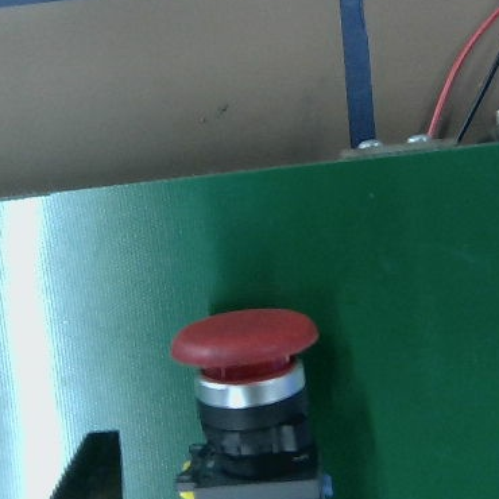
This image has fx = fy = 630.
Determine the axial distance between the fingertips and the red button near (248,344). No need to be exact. Around 1 centimetre to go.
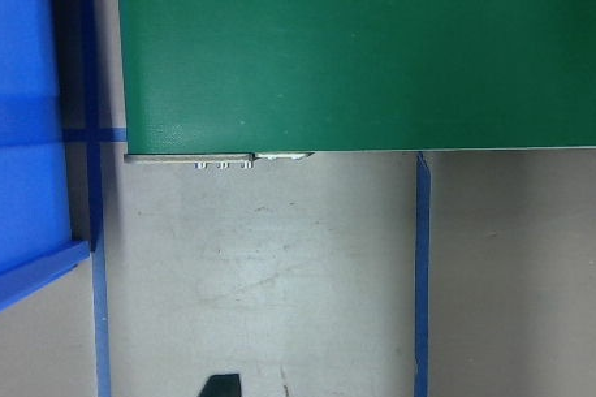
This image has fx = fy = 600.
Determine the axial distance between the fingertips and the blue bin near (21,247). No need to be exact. Around 21 centimetres to go.
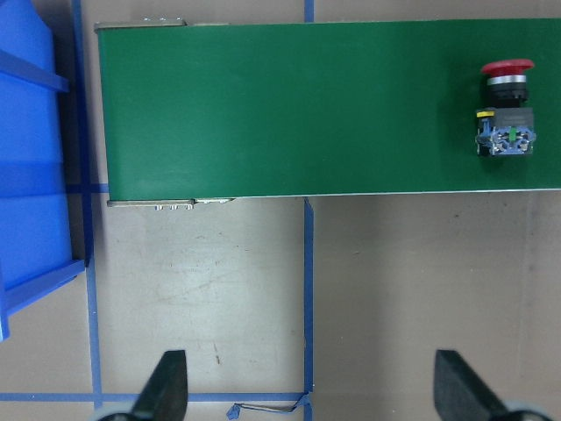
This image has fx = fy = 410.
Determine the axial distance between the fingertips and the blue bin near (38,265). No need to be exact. Around 21 centimetres to go.
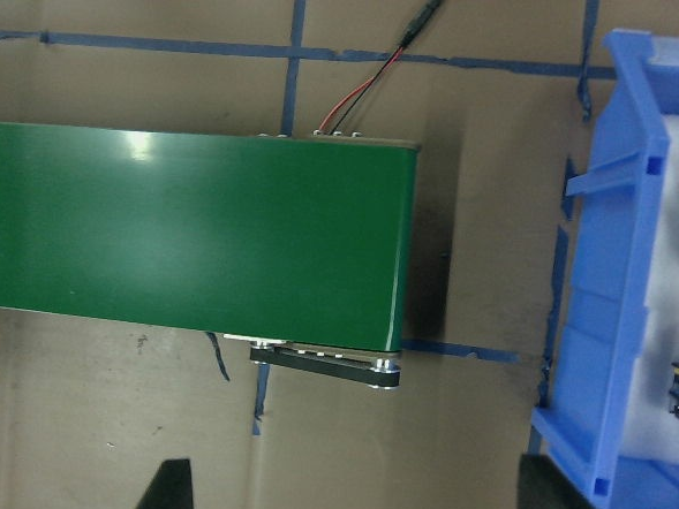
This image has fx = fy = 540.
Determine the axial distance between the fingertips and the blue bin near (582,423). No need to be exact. Around 20 centimetres to go.
